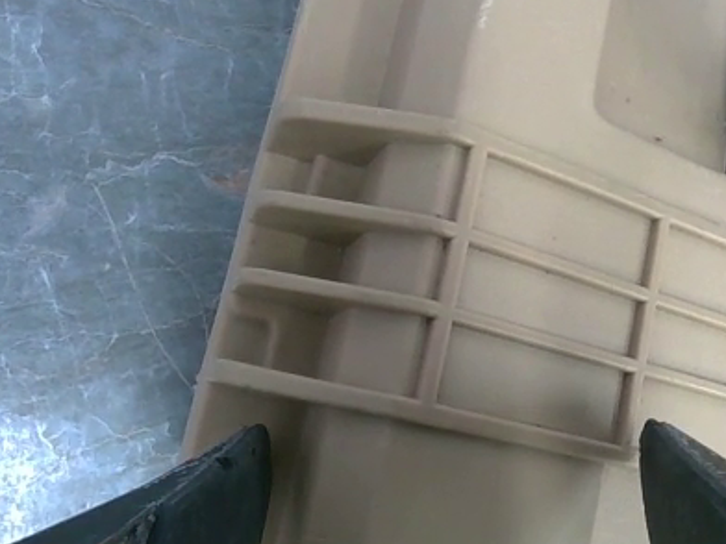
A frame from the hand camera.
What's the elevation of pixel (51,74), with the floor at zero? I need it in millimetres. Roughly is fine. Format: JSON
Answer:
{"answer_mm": 0}
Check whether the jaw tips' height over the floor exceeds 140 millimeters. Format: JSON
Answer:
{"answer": true}
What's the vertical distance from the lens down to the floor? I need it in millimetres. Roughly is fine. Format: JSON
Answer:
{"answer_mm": 345}
